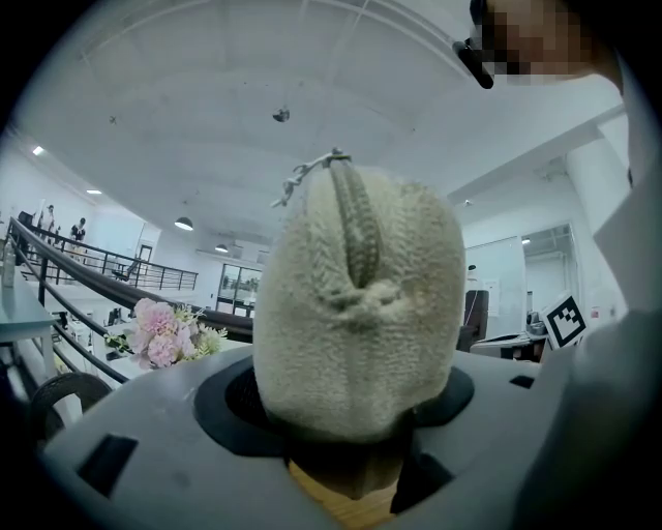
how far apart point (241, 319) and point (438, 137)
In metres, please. Somewhere around 2.357 metres.
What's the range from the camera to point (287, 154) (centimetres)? Estimated at 249.1 centimetres.
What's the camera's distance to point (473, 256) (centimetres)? Point (473, 256) sits about 241.3 centimetres away.
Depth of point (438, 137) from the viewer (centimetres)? Estimated at 130.1 centimetres.
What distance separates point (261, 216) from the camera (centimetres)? Depth: 441.6 centimetres.
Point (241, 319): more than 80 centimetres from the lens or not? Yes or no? no
